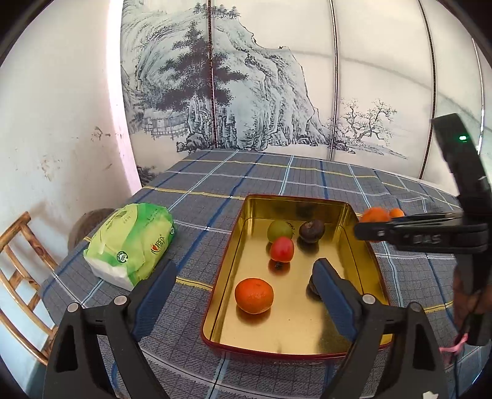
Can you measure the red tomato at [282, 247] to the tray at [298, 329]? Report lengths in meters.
0.105 meters
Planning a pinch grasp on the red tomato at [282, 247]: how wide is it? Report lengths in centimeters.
3.1 centimeters
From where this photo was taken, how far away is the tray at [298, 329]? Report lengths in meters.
0.168 meters
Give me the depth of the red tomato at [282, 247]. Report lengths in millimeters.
235 millimeters
